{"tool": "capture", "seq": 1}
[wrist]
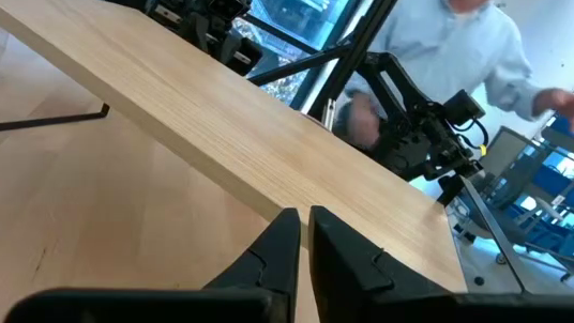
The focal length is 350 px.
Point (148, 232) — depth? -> Approx. 323 mm.
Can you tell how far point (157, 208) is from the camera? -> Approx. 358 mm.
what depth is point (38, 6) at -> Approx. 244 mm.
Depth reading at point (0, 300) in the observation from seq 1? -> Approx. 209 mm.
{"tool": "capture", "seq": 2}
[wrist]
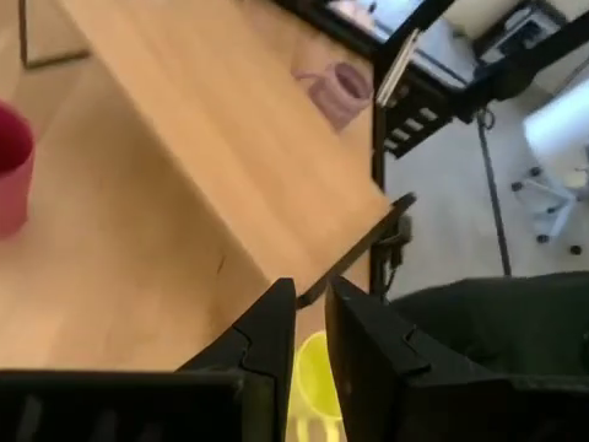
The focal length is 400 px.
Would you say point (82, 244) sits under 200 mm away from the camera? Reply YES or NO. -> NO.
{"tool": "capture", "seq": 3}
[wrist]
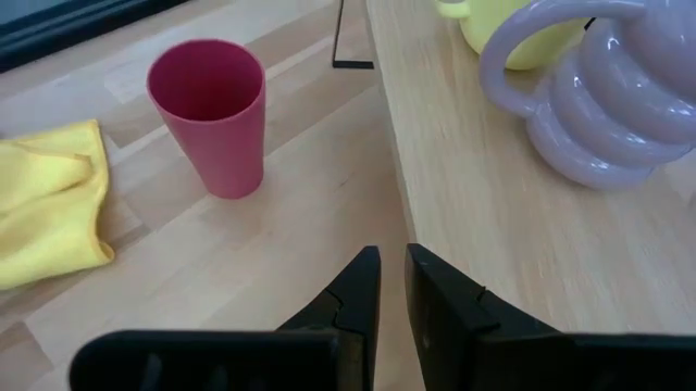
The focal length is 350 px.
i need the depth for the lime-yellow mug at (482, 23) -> Approx. 240 mm.
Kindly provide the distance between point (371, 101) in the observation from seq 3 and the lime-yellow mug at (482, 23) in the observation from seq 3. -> Approx. 200 mm.
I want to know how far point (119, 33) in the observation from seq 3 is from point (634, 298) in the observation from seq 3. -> Approx. 549 mm.
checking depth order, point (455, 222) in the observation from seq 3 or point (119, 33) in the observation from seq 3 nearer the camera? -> Point (455, 222) in the observation from seq 3.
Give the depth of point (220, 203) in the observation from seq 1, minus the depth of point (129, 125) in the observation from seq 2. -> -75 mm.
